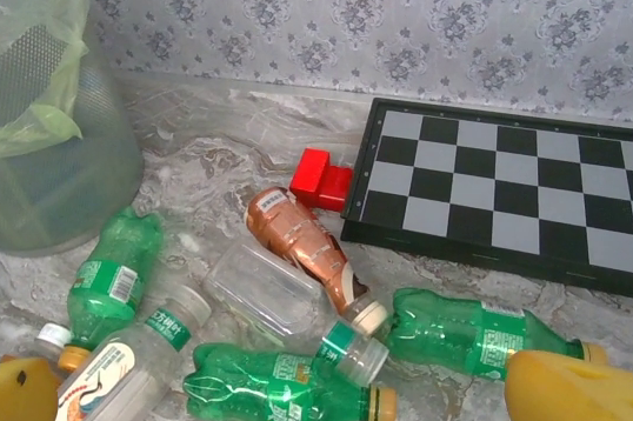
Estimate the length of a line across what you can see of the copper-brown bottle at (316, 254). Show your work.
Real size ≈ 16.0 cm
Endpoints: (254, 199), (386, 316)
Size in the image = √((386 - 254)² + (316 - 199)²) = 176 px
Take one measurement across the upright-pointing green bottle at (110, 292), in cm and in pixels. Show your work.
Real size ≈ 6.1 cm
Endpoints: (75, 279), (139, 303)
Size in the image = √((139 - 75)² + (303 - 279)²) = 68 px
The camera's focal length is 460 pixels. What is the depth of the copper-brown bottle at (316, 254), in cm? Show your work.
Distance = focal length × real size / size in the image = 460 × 16.0 / 176 = 41.8 cm
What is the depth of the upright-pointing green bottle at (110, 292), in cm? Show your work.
Distance = focal length × real size / size in the image = 460 × 6.1 / 68 = 41.3 cm
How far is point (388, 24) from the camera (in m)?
0.55
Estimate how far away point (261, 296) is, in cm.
38.4
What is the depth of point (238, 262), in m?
0.40
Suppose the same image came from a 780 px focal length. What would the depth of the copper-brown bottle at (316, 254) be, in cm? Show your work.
Distance = focal length × real size / size in the image = 780 × 16.0 / 176 = 70.9 cm
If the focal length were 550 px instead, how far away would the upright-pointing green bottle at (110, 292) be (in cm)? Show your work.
Distance = focal length × real size / size in the image = 550 × 6.1 / 68 = 49.3 cm
